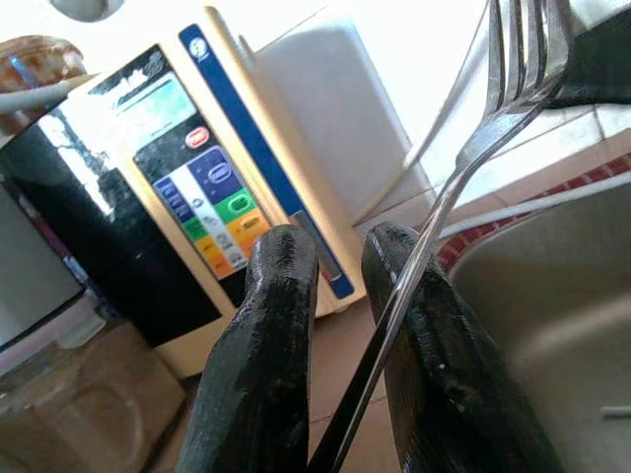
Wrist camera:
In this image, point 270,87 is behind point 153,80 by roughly 59 mm.
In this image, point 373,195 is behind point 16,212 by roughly 145 mm.
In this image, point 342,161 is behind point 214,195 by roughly 151 mm.
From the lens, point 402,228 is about 101 mm away.
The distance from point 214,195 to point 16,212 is 181 mm.
